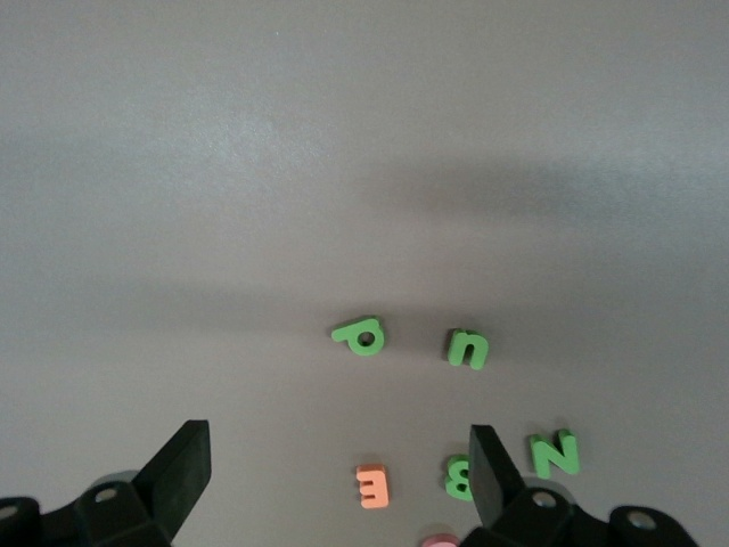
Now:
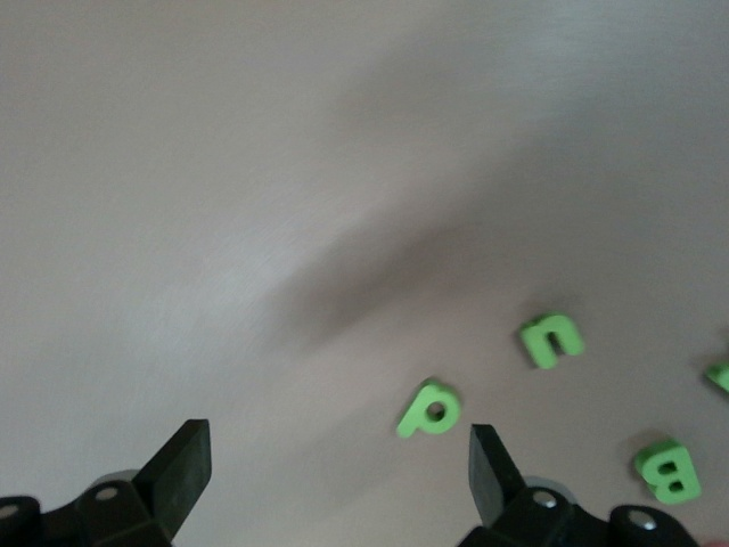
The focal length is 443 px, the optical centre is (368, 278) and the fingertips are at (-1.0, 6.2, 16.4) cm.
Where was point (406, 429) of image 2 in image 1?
[338, 336]
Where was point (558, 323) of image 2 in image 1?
[480, 343]
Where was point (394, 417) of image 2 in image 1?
[335, 323]
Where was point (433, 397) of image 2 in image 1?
[371, 328]
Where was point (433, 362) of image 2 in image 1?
[387, 308]
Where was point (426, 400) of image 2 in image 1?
[365, 327]
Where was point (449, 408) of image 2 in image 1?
[374, 343]
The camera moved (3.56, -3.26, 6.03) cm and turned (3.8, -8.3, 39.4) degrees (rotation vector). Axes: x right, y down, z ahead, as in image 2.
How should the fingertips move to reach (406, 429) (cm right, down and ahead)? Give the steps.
In image 1: (338, 336)
Lens distortion: small
Corrected for the turn = (338, 336) rotated by (-3.8, 8.3, -39.4) degrees = (452, 349)
Disparity in y = 349 - 429 = -80 px
Pixels from centre = 349 - 278 = 71 px
Depth = (focal length * move down - pixels from centre * move ahead) / disparity = (443 * (-3.26) - 71 * 6.03) / (-80) = (-1444.18 - 428.13) / (-80) = -1872.31 / (-80) = 23.4 cm
Right of the camera = (x - centre x) * depth / focal length = (406 - 368) * 23.4 / 443 = 2.0 cm
Down from the camera = (y - centre y) * depth / focal length = (429 - 278) * 23.4 / 443 = 8.0 cm
From the fingertips = (right, down, depth) - fingertips = (2.0, 8.0, 23.4) - (-1.0, 6.2, 16.4) = (3.0, 1.8, 7.0) cm
Between the fingers? no
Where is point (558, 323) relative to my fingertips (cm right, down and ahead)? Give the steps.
In image 1: (480, 343)
Lens distortion: small
Corrected for the turn = (480, 343) rotated by (-3.8, 8.3, -39.4) degrees = (575, 262)
Disparity in y = 262 - 323 = -61 px
Pixels from centre = 262 - 278 = -16 px
Depth = (focal length * move down - pixels from centre * move ahead) / disparity = (443 * (-3.26) - (-16) * 6.03) / (-61) = (-1444.18 - (-96.48)) / (-61) = -1347.7 / (-61) = 22.1 cm
Right of the camera = (x - centre x) * depth / focal length = (558 - 368) * 22.1 / 443 = 9.5 cm
Down from the camera = (y - centre y) * depth / focal length = (323 - 278) * 22.1 / 443 = 2.2 cm
From the fingertips = (right, down, depth) - fingertips = (9.5, 2.2, 22.1) - (-1.0, 6.2, 16.4) = (10.5, -4.0, 5.7) cm
Between the fingers? no
